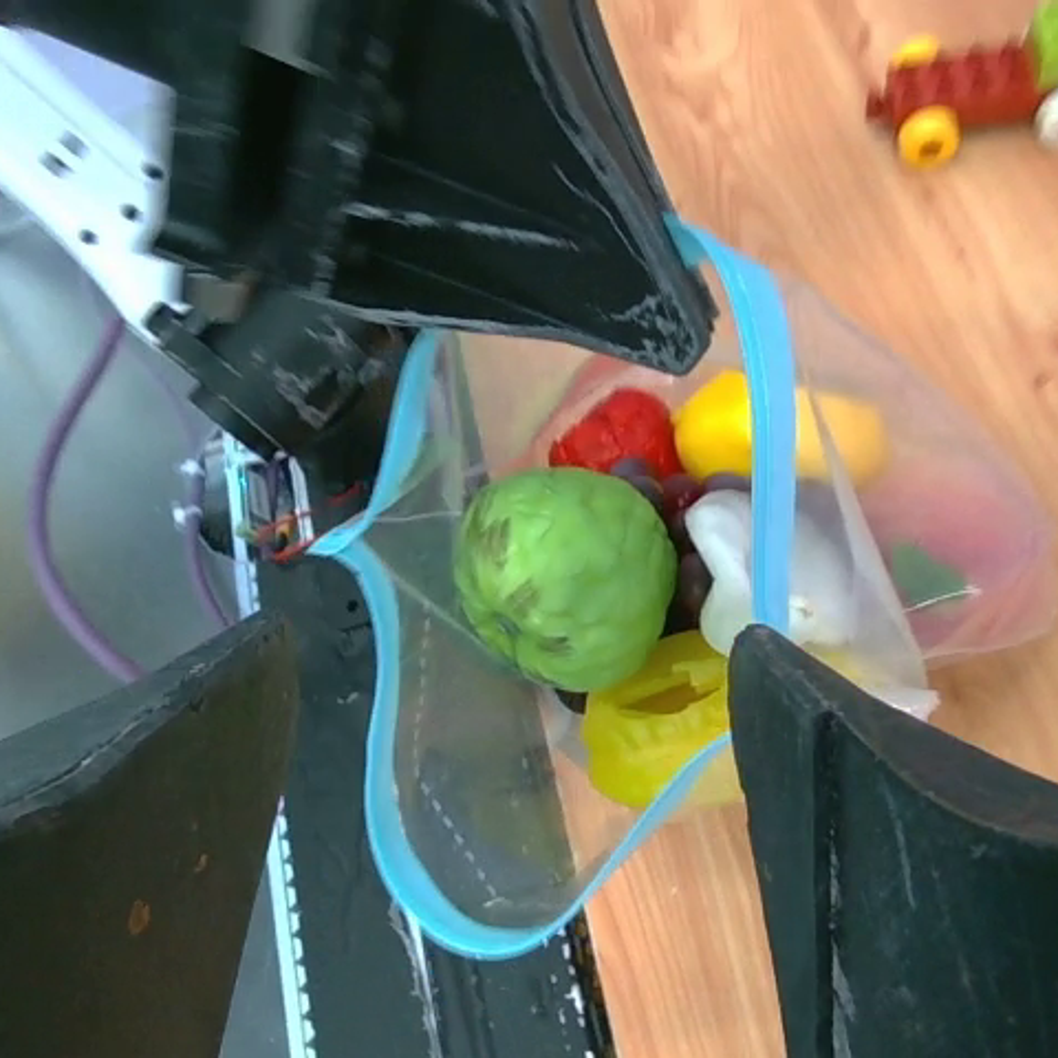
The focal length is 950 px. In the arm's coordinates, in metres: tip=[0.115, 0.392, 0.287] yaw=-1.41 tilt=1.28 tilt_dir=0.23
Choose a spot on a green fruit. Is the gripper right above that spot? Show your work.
Green fruit: at (560, 541)
Where the gripper would land: (694, 808)
Offset right in the picture ≈ -0.019 m
Offset up in the picture ≈ 0.061 m
Picture right, in the arm's axes = (cos(yaw), sin(yaw)) = (cos(-1.41), sin(-1.41)) = (0.160, -0.987)
Picture up, in the arm's axes = (-sin(yaw), cos(yaw)) = (0.987, 0.160)
Move = offset right × picture right + offset up × picture up = -0.019 × (0.160, -0.987) + 0.061 × (0.987, 0.160) = (0.057, 0.029) m
Target = tip + move = (0.115, 0.392) + (0.057, 0.029) = (0.172, 0.421) m
Length of the move = √(0.057² + 0.029²) = 0.064 m
Lined up (within 0.02 m)? 0.064 ≥ 0.02, so no
